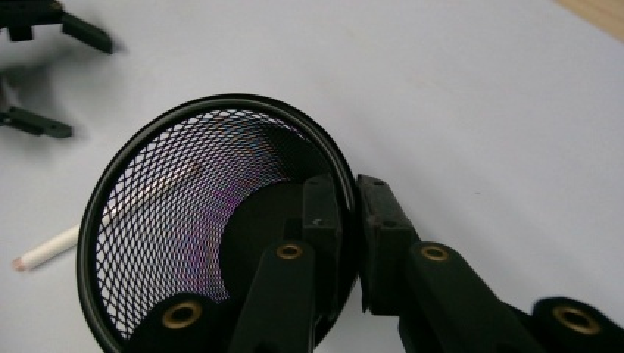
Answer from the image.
Give me the range from the camera to pixel (x=93, y=134). (Unit: cm)
Answer:
28.0 centimeters
How far away does pixel (x=86, y=293) sit from the point where this was shot? (Unit: cm)
Answer:
9.9 centimeters
Is pixel (x=290, y=189) less than 14 centimeters out from the lens? Yes or no?
Answer:
No
In this photo, does pixel (x=398, y=33) lie less than 16 centimeters from the point the shot was taken from? Yes or no?
Answer:
No
Range to pixel (x=64, y=59)? (Unit: cm)
Answer:
31.8 centimeters
In this image, which is closer: pixel (x=590, y=163) or pixel (x=398, y=291)?
Answer:
Pixel (x=398, y=291)
